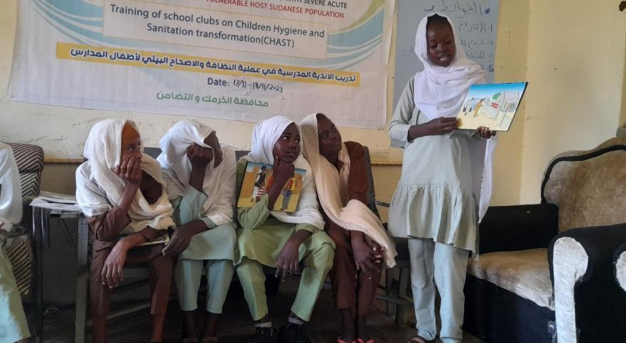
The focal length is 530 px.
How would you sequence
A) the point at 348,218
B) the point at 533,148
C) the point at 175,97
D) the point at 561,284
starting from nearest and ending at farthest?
1. the point at 561,284
2. the point at 348,218
3. the point at 175,97
4. the point at 533,148

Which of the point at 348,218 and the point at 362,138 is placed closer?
the point at 348,218

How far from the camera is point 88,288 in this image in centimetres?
246

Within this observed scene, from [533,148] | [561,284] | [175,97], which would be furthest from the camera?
[533,148]

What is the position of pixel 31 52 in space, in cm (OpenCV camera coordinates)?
(-170, -72, 309)

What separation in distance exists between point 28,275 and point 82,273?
0.30 m

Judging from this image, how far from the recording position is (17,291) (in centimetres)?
222

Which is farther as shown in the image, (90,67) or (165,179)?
(90,67)

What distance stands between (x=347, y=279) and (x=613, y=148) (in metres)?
1.78

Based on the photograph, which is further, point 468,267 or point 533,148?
point 533,148

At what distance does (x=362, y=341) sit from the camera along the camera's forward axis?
8.91 feet

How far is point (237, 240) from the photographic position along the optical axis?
2.61 meters

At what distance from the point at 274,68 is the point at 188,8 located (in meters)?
0.68

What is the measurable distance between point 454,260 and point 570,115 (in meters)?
1.90

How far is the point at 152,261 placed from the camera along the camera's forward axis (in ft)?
8.00

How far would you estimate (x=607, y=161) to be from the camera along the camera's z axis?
3175mm

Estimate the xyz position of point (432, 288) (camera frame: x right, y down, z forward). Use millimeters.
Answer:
(614, 602, 2812)

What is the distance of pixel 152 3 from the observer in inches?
129

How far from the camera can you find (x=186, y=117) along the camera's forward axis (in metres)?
3.43

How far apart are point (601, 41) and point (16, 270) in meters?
3.79

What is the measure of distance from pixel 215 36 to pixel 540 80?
2502 mm

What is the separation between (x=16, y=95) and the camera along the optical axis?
3.08m

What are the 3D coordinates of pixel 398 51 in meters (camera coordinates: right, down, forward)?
(0.62, -0.88, 3.92)
